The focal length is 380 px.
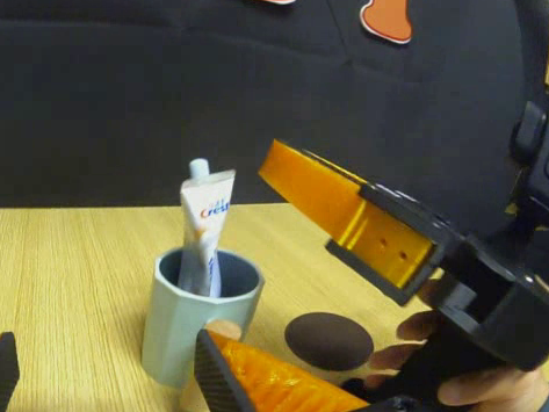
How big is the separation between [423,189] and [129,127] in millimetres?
521

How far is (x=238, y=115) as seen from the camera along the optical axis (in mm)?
435

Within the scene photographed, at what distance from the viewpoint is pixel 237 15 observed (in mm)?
386

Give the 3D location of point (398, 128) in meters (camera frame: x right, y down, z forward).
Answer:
(0.223, -0.138, 0.603)

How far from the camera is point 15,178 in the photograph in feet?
1.06

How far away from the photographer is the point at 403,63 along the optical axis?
563mm

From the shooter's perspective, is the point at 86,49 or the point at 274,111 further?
the point at 274,111

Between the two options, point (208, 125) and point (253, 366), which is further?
point (208, 125)

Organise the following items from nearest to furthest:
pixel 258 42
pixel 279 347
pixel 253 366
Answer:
pixel 253 366 → pixel 279 347 → pixel 258 42

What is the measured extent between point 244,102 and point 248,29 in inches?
3.99

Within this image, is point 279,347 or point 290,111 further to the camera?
point 290,111

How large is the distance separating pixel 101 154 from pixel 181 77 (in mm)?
134

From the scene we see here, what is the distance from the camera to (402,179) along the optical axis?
25.24 inches

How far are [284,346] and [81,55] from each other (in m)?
0.36

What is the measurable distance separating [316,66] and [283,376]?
0.45m

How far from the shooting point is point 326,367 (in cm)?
27.2

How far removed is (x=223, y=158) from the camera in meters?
0.45

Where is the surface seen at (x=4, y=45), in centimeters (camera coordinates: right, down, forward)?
(-24.8, -18.6, 26.0)

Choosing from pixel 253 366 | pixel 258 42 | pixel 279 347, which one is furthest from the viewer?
pixel 258 42

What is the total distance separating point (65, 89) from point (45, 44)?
59 millimetres

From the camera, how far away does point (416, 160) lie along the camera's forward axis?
0.64 m

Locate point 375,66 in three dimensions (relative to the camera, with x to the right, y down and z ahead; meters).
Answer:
(0.176, -0.227, 0.528)

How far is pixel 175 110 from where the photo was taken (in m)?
0.39
